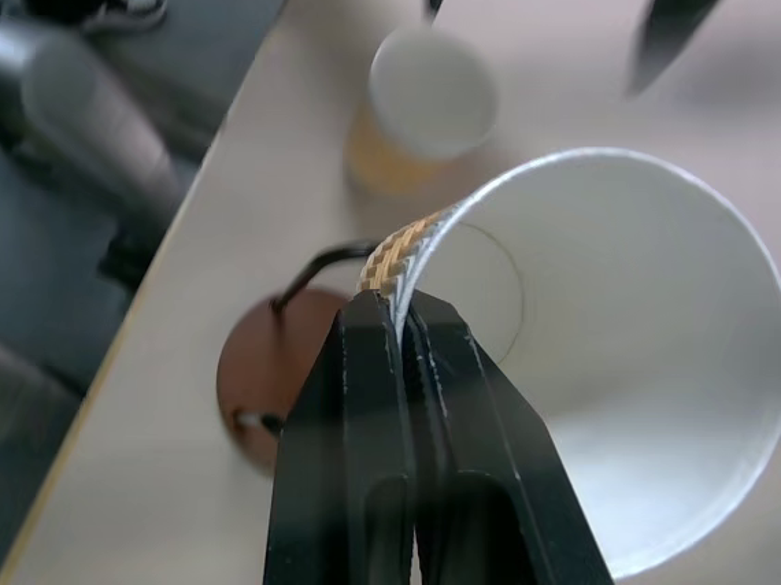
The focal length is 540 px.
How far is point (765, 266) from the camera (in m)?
0.084
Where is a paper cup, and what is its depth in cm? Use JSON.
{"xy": [422, 74], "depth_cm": 28.9}
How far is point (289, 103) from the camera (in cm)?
35.0
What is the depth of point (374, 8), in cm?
38.9
